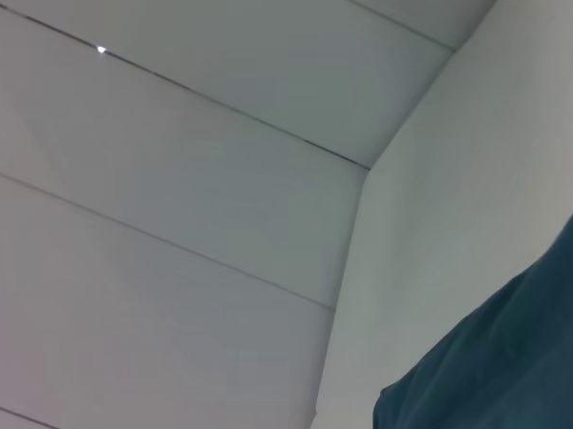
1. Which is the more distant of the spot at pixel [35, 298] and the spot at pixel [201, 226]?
spot at pixel [201, 226]
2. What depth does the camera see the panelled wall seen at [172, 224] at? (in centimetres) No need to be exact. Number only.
117
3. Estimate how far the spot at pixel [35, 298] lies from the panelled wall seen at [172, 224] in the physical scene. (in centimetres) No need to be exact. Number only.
28
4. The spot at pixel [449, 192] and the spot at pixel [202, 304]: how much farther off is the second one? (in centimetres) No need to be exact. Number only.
27
